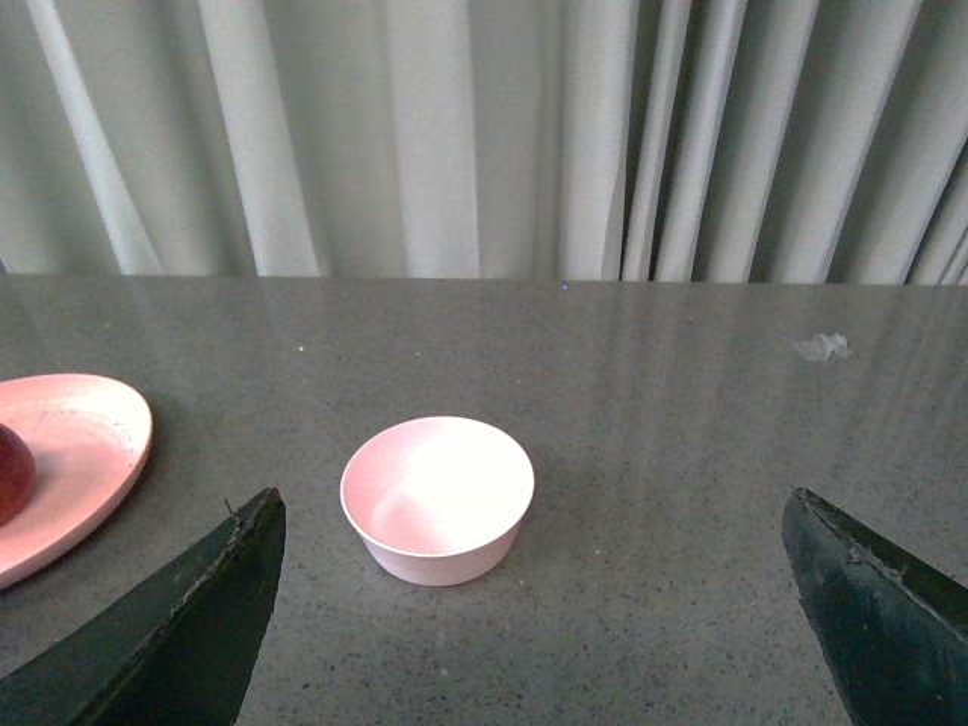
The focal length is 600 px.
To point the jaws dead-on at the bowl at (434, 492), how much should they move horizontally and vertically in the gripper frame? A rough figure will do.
left: 44 mm, down: 220 mm
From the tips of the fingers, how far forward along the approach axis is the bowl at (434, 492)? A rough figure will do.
~252 mm
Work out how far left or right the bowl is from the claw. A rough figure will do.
left: 44 mm
